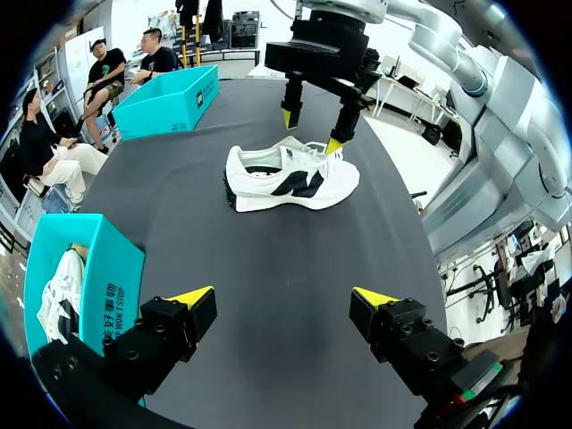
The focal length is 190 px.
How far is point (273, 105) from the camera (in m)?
0.633
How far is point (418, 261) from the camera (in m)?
0.354
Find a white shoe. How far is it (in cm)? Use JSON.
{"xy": [284, 173], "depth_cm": 31.3}
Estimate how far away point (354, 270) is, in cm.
32.9
